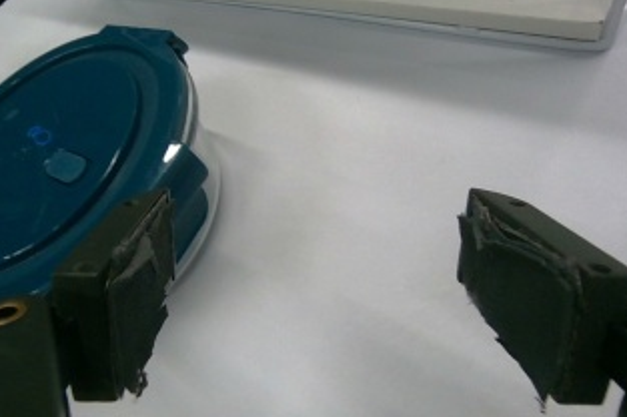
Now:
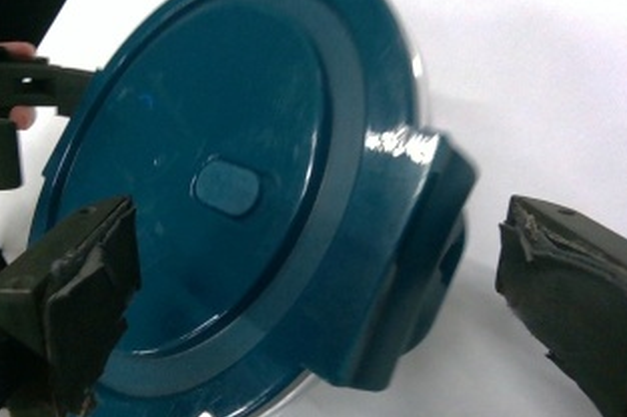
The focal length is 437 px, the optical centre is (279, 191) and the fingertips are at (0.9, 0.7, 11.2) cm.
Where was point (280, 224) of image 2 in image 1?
[92, 187]
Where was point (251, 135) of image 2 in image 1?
[87, 137]
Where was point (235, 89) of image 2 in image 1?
[80, 108]
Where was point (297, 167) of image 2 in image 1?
[109, 156]
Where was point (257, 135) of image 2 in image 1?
[91, 137]
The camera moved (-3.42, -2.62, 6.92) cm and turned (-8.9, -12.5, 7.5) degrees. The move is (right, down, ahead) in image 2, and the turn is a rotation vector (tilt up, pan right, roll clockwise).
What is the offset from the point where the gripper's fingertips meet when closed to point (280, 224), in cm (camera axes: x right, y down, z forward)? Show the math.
Same point in image 1: (92, 187)
Lens distortion: small
Corrected for the turn = (92, 187) rotated by (8.9, 12.5, -7.5) degrees = (192, 138)
Shift in x = 192 - 280 = -88 px
Pixels from centre = 192 - 279 = -87 px
Depth = (focal length * move right - pixels from centre * move ahead) / shift = (437 * (-3.42) - (-87) * 6.92) / (-88) = (-1494.54 - (-602.04)) / (-88) = -892.5 / (-88) = 10.1 cm
Right of the camera = (x - centre x) * depth / focal length = (280 - 279) * 10.1 / 437 = 0.0 cm
Down from the camera = (y - centre y) * depth / focal length = (224 - 191) * 10.1 / 437 = 0.8 cm
From the fingertips = (right, down, depth) - fingertips = (0.0, 0.8, 10.1) - (0.9, 0.7, 11.2) = (-0.9, 0.1, -1.1) cm
Between the fingers? yes
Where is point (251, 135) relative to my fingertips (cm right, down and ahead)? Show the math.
Same point in image 1: (87, 137)
Lens distortion: small
Corrected for the turn = (87, 137) rotated by (8.9, 12.5, -7.5) degrees = (179, 91)
Shift in x = 179 - 251 = -72 px
Pixels from centre = 179 - 279 = -100 px
Depth = (focal length * move right - pixels from centre * move ahead) / shift = (437 * (-3.42) - (-100) * 6.92) / (-72) = (-1494.54 - (-692)) / (-72) = -802.54 / (-72) = 11.1 cm
Right of the camera = (x - centre x) * depth / focal length = (251 - 279) * 11.1 / 437 = -0.7 cm
Down from the camera = (y - centre y) * depth / focal length = (135 - 191) * 11.1 / 437 = -1.4 cm
From the fingertips = (right, down, depth) - fingertips = (-0.7, -1.4, 11.1) - (0.9, 0.7, 11.2) = (-1.6, -2.1, -0.1) cm
Between the fingers? no
